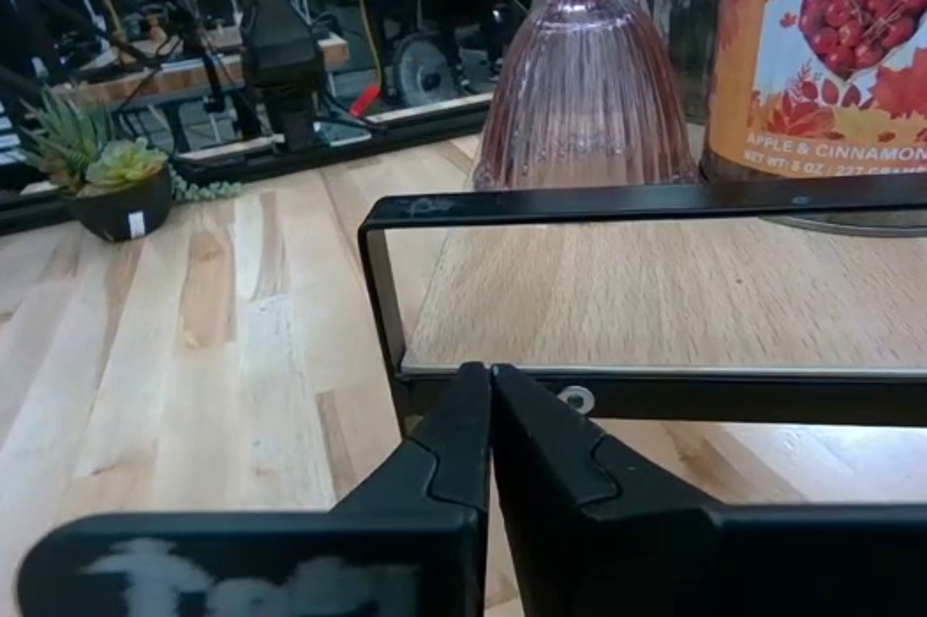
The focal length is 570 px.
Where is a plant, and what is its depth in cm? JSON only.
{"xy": [73, 134], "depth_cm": 54.4}
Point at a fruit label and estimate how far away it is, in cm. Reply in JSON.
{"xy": [860, 85], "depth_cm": 12.3}
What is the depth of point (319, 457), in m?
0.29
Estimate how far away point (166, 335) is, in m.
0.41
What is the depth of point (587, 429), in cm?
7.8
